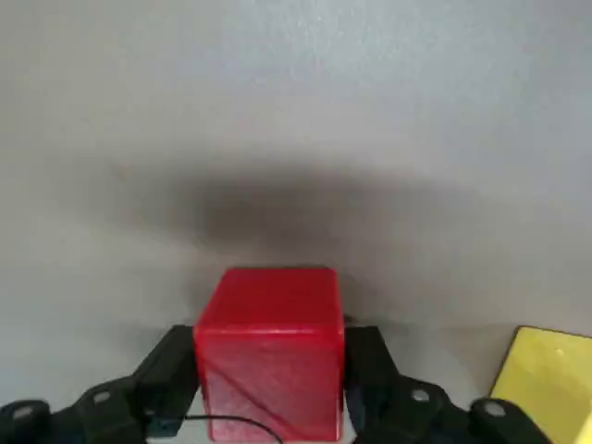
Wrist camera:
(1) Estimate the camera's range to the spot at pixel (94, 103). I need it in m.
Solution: 0.139 meters
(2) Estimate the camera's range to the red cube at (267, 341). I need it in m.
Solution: 0.110 meters
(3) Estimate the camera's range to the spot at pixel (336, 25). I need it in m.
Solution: 0.129 meters
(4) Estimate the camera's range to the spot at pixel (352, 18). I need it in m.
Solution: 0.128 meters
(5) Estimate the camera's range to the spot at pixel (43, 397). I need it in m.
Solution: 0.182 meters
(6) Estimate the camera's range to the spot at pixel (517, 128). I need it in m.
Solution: 0.139 meters
